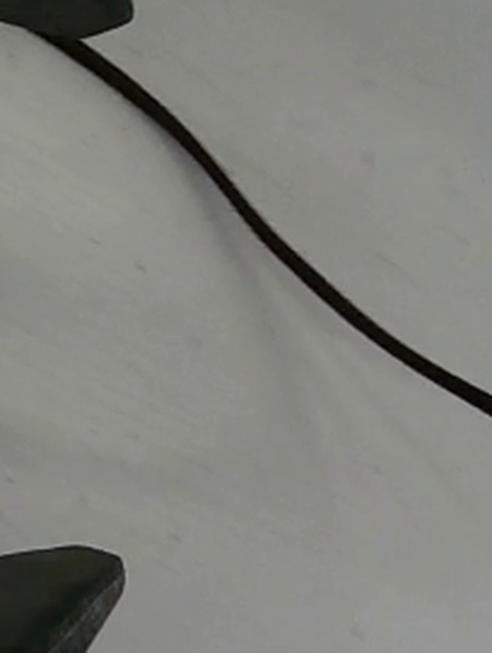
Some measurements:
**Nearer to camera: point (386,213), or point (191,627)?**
point (191,627)

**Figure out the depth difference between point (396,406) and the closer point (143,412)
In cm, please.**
4.5 centimetres

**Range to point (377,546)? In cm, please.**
28.1 centimetres

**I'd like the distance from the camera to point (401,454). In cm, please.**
28.9 centimetres

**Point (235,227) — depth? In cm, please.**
26.4 centimetres

